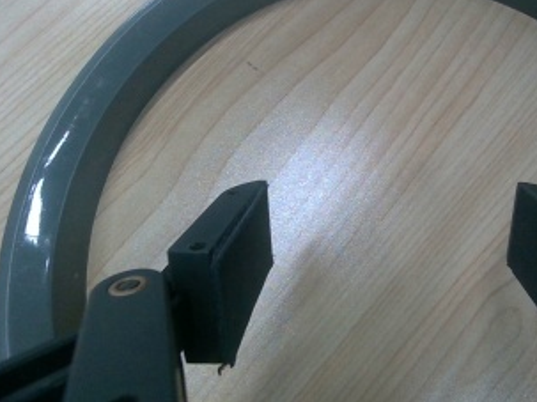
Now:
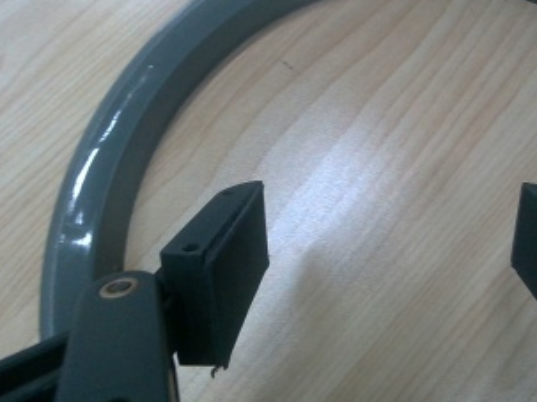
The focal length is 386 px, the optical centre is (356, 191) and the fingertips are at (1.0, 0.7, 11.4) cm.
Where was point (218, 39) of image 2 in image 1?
[180, 40]
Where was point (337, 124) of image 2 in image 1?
[302, 126]
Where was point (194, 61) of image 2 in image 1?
[154, 62]
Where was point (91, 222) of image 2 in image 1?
[49, 230]
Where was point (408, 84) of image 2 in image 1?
[374, 83]
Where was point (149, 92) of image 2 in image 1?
[108, 96]
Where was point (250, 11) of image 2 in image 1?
[212, 11]
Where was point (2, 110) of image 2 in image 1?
out of view
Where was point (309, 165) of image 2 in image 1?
[274, 167]
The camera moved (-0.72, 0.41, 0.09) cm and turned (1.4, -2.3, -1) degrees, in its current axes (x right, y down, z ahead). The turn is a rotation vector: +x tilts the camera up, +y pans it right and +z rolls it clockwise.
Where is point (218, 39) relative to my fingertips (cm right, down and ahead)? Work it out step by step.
Same point in image 1: (180, 40)
Lens distortion: small
With the camera's turn undone = (180, 40) rotated by (-1.4, 2.3, 1) degrees = (202, 50)
Parallax in x = 202 − 218 = -16 px
Pixels from centre = 202 − 356 = -154 px
Depth = (focal length × move right − pixels from centre × move ahead) ÷ parallax = (386 × (-0.72) − (-154) × 0.09) ÷ (-16) = (-277.92 − (-13.86)) ÷ (-16) = -264.06 ÷ (-16) = 16.5 cm
Right of the camera = (x − centre x) × depth ÷ focal length = (218 − 356) × 16.5 ÷ 386 = -5.9 cm
Down from the camera = (y − centre y) × depth ÷ focal length = (39 − 191) × 16.5 ÷ 386 = -6.5 cm
Offset = (right, down, depth) − fingertips = (-5.9, -6.5, 16.5) − (1.0, 0.7, 11.4) = (-6.9, -7.2, 5.1) cm
Between the fingers? no
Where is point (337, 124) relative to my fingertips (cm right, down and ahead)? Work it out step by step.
Same point in image 1: (302, 126)
Lens distortion: small
With the camera's turn undone = (302, 126) rotated by (-1.4, 2.3, 1) degrees = (319, 135)
Parallax in x = 319 − 337 = -18 px
Pixels from centre = 319 − 356 = -37 px
Depth = (focal length × move right − pixels from centre × move ahead) ÷ parallax = (386 × (-0.72) − (-37) × 0.09) ÷ (-18) = (-277.92 − (-3.33)) ÷ (-18) = -274.59 ÷ (-18) = 15.3 cm
Right of the camera = (x − centre x) × depth ÷ focal length = (337 − 356) × 15.3 ÷ 386 = -0.8 cm
Down from the camera = (y − centre y) × depth ÷ focal length = (124 − 191) × 15.3 ÷ 386 = -2.7 cm
Offset = (right, down, depth) − fingertips = (-0.8, -2.7, 15.3) − (1.0, 0.7, 11.4) = (-1.8, -3.4, 3.9) cm
Between the fingers? no
